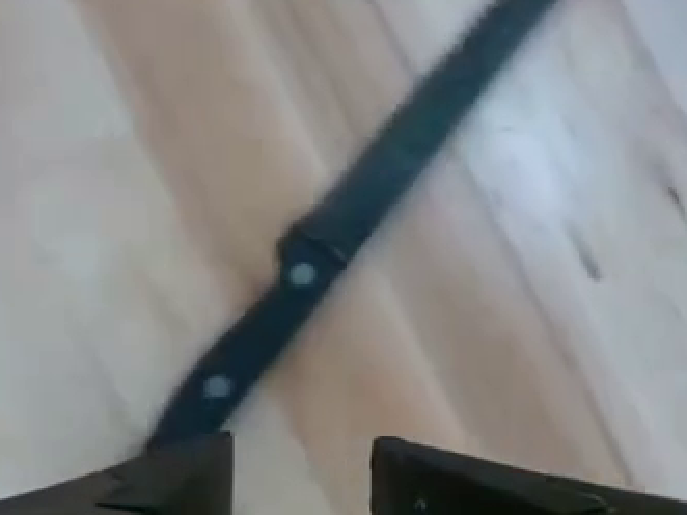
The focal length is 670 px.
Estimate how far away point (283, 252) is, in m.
0.195
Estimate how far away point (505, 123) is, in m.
0.182
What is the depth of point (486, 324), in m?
0.186
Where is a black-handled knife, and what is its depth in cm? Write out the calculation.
Position in the image: (322, 241)
Edges: (332, 187), (379, 224)
Span in the image = sqrt((379 - 332)^2 + (224 - 187)^2) = 60 px
True span ≈ 1.7 cm
Distance from the camera = focal length * true span / span in the image = 670 * 1.7 / 60 = 19.0 cm
